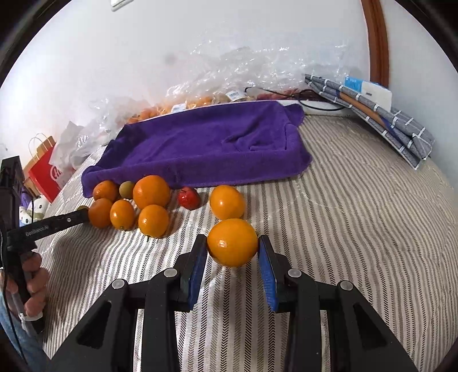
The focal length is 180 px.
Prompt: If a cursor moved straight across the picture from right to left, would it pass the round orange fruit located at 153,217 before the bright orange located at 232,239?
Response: no

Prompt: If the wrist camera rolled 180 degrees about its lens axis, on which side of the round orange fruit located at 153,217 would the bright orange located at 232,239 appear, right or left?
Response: left

